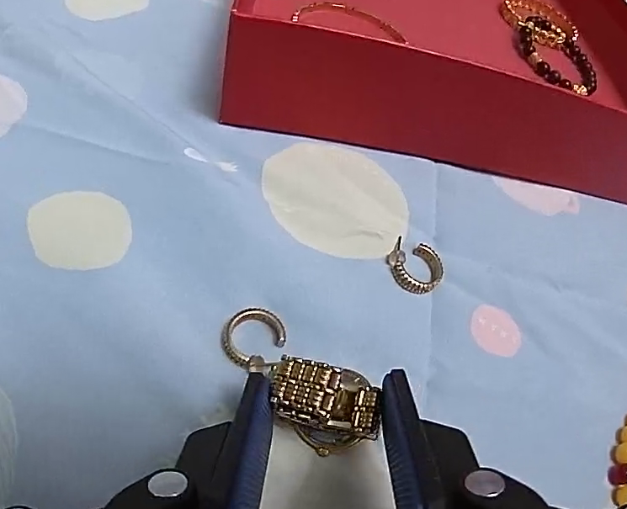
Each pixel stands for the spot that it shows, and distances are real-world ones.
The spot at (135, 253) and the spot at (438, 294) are 9.5 cm apart.
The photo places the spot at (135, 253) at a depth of 14.9 cm.
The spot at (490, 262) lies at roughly 17.7 cm from the camera.
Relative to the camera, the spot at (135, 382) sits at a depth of 12.7 cm.
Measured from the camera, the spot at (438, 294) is 16.4 cm away.
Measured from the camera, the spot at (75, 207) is 15.3 cm away.
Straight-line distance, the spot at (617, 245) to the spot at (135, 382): 19.5 cm.
